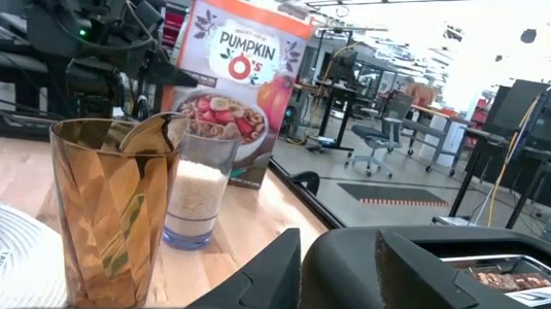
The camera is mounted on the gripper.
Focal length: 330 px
Say whether the amber cup at pixel x=113, y=185 is left of the gripper. True or false?

True.

What's the approach distance from the fingertips to the amber cup at pixel x=113, y=185? No need to be exact. Answer in a sentence.

Depth-wise, along the approach, the amber cup at pixel x=113, y=185 lies in front of the fingers by 0.12 metres.

